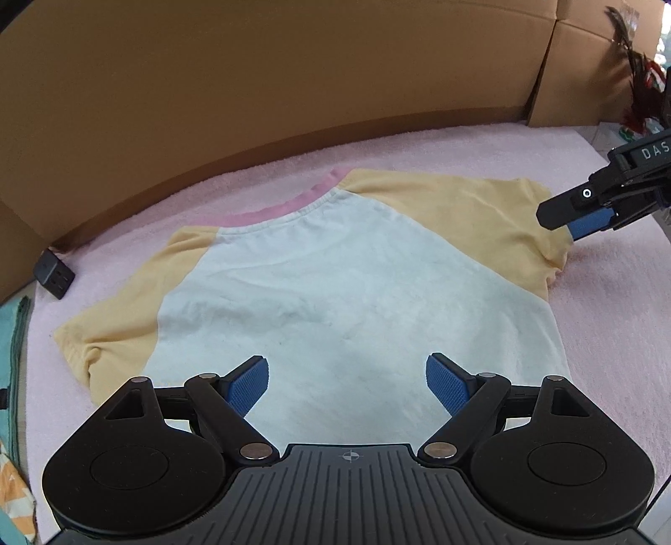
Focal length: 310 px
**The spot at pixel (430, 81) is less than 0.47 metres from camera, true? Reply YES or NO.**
YES.

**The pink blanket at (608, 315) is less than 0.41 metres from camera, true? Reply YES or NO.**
YES.

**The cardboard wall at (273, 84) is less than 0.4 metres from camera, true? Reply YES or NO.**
YES.

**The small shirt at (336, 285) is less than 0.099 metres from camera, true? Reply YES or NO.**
NO.

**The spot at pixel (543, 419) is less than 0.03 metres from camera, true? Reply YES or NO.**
NO.

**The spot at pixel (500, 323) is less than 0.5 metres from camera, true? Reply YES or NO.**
YES.

